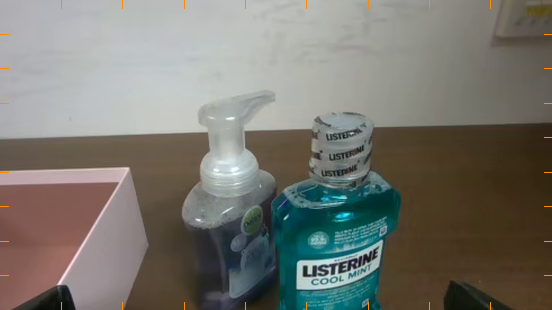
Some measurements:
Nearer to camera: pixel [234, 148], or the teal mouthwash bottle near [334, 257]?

the teal mouthwash bottle near [334, 257]

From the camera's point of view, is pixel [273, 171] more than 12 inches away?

yes

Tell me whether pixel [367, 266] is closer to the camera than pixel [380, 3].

yes

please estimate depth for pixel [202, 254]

10.2 inches

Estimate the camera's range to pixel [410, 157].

20.9 inches

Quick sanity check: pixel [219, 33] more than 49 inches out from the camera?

no

